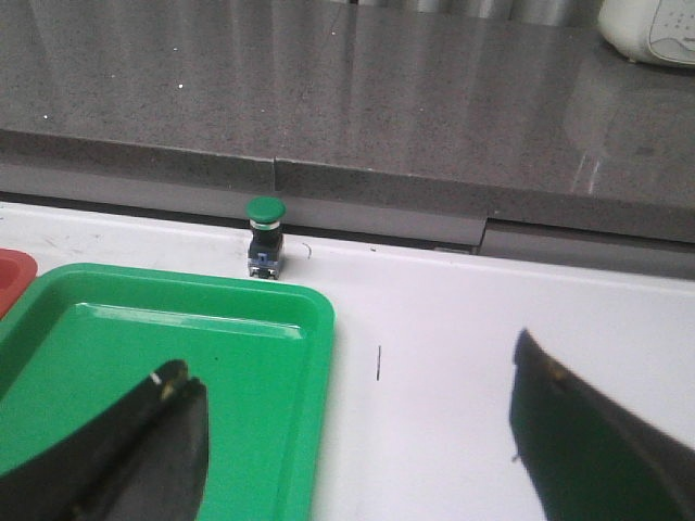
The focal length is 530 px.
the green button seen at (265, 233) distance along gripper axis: 379 mm
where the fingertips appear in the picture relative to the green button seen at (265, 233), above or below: Below
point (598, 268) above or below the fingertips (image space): Above
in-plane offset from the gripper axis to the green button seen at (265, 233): Left 80 mm, down 94 mm
